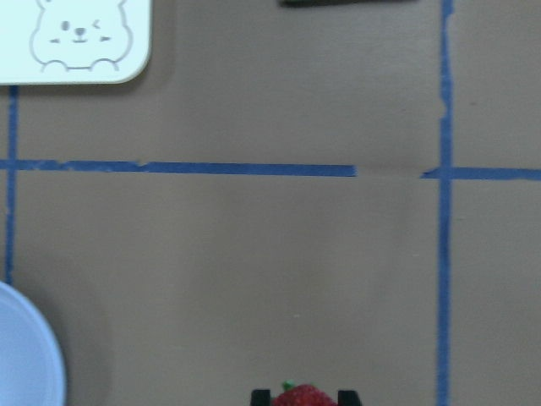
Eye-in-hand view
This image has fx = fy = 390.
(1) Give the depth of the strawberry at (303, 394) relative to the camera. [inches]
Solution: Looks like 6 in.
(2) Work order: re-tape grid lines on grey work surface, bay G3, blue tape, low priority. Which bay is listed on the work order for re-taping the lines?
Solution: Bay G3
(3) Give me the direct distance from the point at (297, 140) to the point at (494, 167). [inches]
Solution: roughly 6 in
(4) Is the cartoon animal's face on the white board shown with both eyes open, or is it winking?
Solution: It is winking, with one eye closed.
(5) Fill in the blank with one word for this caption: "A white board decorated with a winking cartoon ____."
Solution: Bear
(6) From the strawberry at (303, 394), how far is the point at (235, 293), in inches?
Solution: About 7 in apart.
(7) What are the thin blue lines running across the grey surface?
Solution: They look like strips of blue tape.
